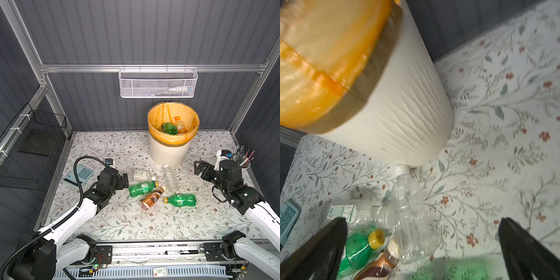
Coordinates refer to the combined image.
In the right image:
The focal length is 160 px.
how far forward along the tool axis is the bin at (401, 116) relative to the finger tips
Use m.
~0.156 meters.
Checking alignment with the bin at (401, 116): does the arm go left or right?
Left.
